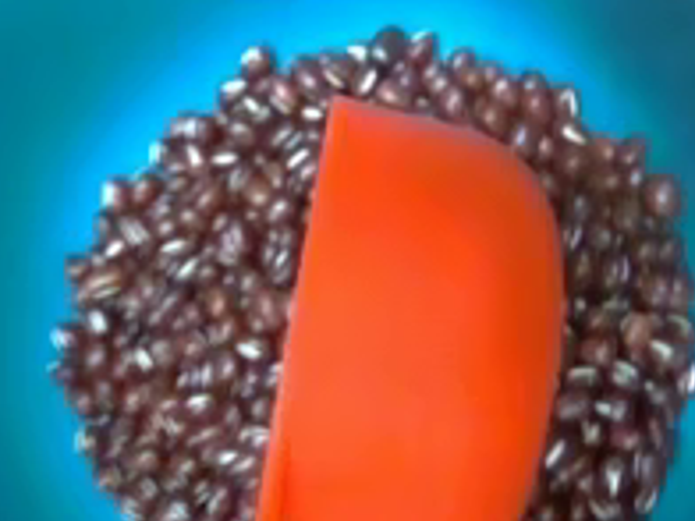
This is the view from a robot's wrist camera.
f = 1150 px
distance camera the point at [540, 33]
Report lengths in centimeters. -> roughly 21.5 cm
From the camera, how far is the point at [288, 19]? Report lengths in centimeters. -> roughly 22.9 cm
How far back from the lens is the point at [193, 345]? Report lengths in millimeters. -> roughly 227 mm
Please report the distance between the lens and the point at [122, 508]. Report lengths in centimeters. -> roughly 23.2 cm
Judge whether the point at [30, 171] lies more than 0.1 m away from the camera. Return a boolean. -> true
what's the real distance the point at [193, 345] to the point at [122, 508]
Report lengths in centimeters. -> roughly 3.8 cm
